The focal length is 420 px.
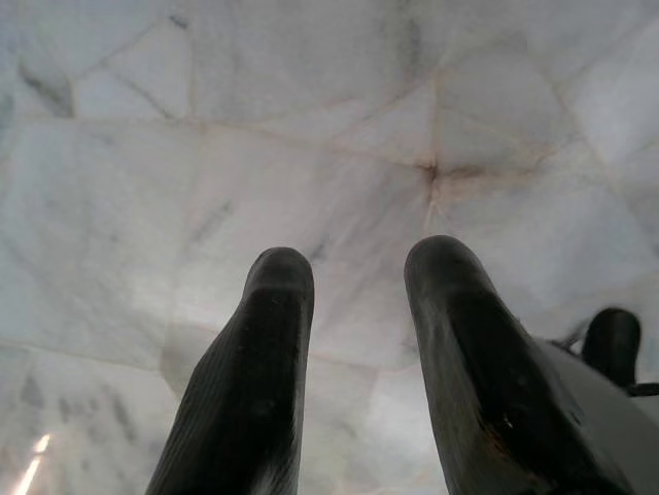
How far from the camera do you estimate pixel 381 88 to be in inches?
24.99

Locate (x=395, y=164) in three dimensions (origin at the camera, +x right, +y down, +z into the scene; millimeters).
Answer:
(95, -123, 636)

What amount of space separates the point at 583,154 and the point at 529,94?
0.119 meters

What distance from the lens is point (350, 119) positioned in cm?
63.9

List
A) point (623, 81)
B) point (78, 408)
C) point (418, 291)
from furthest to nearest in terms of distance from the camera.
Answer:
1. point (78, 408)
2. point (623, 81)
3. point (418, 291)

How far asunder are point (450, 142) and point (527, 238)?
0.603 feet

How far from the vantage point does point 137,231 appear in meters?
0.680

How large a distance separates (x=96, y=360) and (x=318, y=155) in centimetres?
50.6

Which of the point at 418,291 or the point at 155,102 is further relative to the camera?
the point at 155,102

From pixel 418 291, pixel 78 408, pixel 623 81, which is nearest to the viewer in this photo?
pixel 418 291

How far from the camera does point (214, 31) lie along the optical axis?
655mm

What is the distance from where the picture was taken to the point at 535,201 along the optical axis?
62.2cm

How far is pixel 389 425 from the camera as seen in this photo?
0.654 metres

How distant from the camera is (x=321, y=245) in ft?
2.131

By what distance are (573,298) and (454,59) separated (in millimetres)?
398

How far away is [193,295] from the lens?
0.678 m

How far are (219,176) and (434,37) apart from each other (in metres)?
0.389

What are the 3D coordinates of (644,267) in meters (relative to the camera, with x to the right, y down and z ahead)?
(0.457, 0.032, 0.614)

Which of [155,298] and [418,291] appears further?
[155,298]

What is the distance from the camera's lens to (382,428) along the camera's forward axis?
655 millimetres

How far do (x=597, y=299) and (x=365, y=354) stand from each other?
35.6 centimetres

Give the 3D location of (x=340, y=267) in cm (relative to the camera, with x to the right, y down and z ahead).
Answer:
(1.1, 3.4, 64.9)
